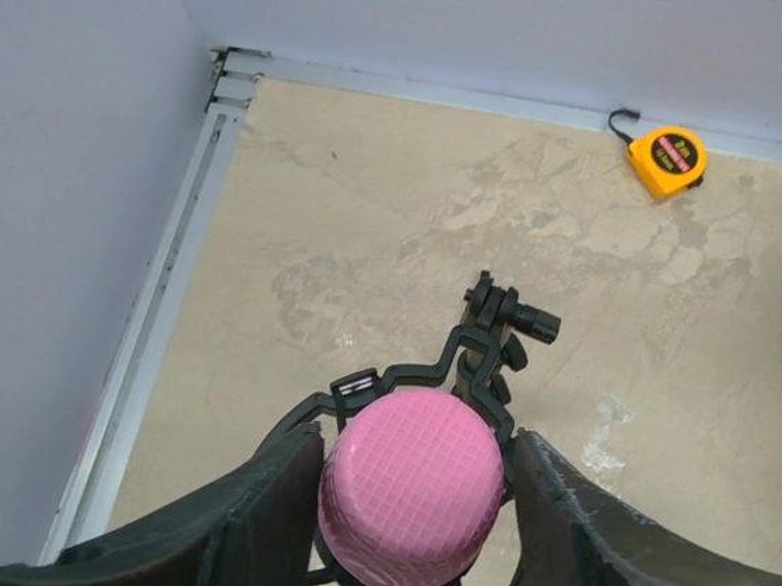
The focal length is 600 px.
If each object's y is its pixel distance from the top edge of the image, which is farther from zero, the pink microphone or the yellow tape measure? The pink microphone
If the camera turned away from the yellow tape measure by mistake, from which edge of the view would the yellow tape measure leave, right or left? Right
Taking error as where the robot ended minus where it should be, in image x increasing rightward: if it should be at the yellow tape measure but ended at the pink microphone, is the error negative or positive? Negative
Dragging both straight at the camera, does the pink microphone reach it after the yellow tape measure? No
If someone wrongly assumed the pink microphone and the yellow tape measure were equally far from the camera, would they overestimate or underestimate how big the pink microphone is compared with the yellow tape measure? Overestimate
